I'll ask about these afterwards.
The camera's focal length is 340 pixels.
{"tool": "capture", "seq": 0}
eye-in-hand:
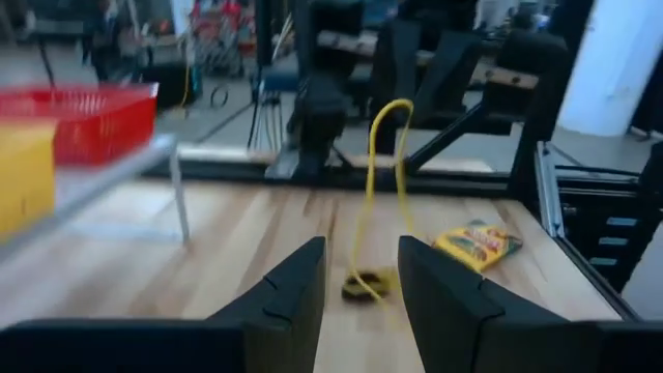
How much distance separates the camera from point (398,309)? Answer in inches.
Looks like 13.6 inches.
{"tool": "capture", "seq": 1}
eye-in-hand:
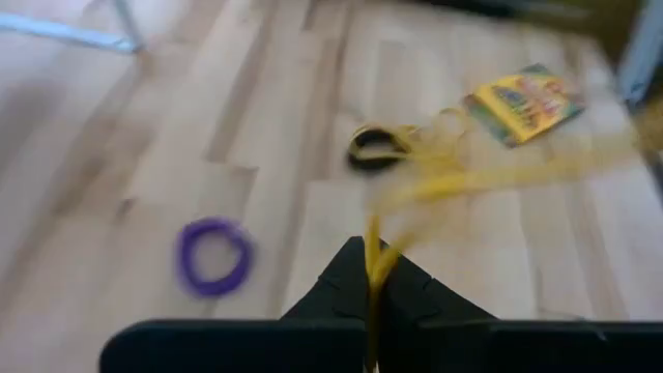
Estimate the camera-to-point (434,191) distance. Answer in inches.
Somewhere near 10.9 inches.
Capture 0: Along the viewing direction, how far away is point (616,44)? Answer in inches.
I'd say 111.6 inches.
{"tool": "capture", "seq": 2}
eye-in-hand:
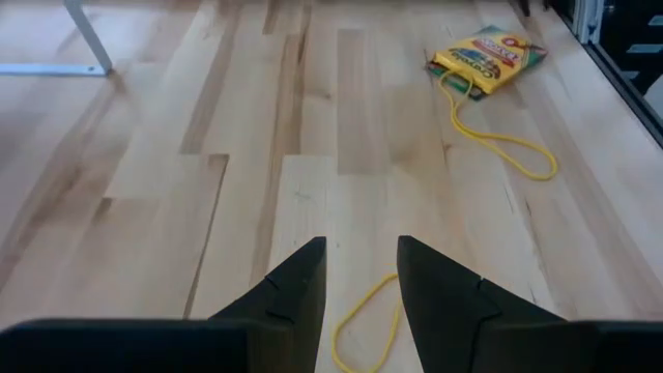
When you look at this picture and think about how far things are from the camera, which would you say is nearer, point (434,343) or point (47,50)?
Point (434,343) is nearer the lens.
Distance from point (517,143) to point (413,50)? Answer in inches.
Around 6.1 inches.
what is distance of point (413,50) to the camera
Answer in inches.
Roughly 14.4 inches.
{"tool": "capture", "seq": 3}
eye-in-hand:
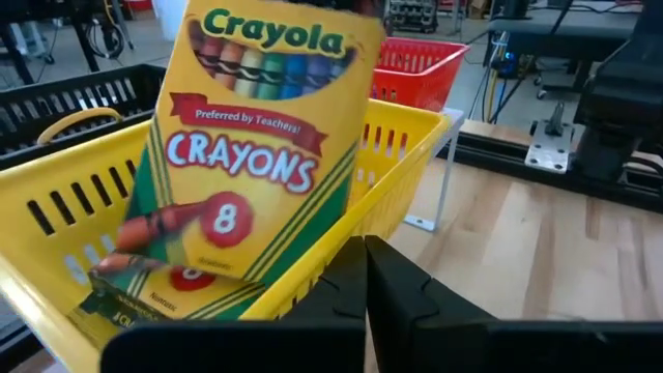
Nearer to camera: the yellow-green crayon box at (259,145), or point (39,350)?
The yellow-green crayon box at (259,145), I think.
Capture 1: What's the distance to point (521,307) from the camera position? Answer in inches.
It's about 9.3 inches away.
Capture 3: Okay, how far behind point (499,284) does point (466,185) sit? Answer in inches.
5.6 inches more distance.
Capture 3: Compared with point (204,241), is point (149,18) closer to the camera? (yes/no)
no
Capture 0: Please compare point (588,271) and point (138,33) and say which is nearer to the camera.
Point (588,271) is nearer the lens.
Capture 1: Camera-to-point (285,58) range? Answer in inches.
Roughly 13.3 inches from the viewpoint.
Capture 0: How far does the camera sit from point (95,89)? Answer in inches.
The depth is 14.5 inches.
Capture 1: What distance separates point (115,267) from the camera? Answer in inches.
It's 8.6 inches away.
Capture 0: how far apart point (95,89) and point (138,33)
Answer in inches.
Estimated: 187.2 inches.
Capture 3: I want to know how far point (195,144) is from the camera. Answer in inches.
Point (195,144) sits about 5.3 inches away.
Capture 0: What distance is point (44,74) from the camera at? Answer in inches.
153.0 inches, roughly.
